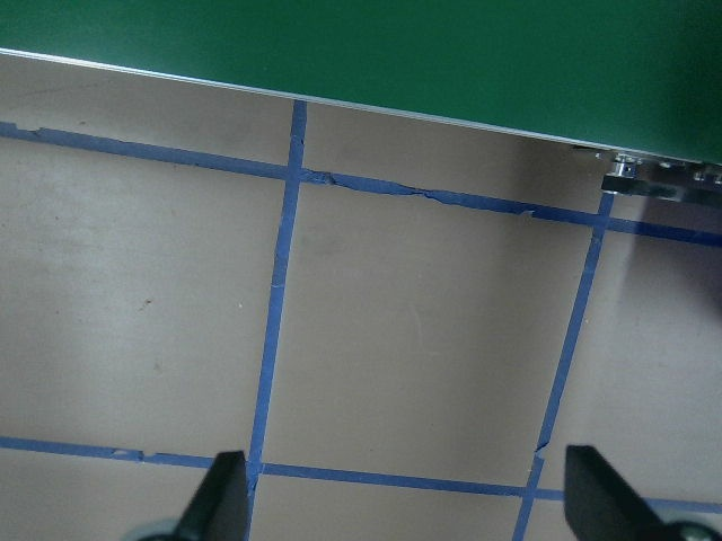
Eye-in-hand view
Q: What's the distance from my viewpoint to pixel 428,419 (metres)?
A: around 0.435 metres
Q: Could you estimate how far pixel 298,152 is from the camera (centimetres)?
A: around 37.7 centimetres
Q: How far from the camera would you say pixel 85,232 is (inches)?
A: around 14.9 inches
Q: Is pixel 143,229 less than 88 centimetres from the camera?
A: yes
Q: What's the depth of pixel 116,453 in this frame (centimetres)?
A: around 42.2 centimetres
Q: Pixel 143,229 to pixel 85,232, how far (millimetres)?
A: around 42 millimetres
